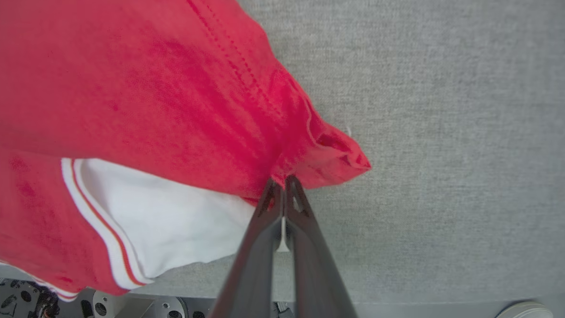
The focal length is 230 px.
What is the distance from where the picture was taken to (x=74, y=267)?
137 mm

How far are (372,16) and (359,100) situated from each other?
35mm

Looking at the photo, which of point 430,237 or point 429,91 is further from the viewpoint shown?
point 430,237

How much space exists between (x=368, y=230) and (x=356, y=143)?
1.98 inches

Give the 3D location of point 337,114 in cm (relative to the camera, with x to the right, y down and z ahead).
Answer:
(2.5, -2.1, 11.0)

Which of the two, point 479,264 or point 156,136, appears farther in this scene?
point 479,264

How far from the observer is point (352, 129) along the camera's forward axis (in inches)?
4.39

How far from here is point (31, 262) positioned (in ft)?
0.452

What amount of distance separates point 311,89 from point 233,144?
4.5cm

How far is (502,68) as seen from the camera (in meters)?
0.105

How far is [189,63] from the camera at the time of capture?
10.1cm

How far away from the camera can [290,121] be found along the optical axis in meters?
0.108

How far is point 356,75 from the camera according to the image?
106 millimetres

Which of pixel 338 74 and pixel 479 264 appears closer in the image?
pixel 338 74

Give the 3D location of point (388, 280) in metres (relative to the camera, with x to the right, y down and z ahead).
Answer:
(0.063, 0.072, 0.138)

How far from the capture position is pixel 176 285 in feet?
0.492

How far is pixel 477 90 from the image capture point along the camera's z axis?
0.107 m

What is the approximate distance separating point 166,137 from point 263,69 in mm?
57

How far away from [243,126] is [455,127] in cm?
10.1

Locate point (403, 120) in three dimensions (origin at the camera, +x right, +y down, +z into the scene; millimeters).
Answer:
(56, -18, 111)

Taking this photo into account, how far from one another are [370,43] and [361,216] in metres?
0.085
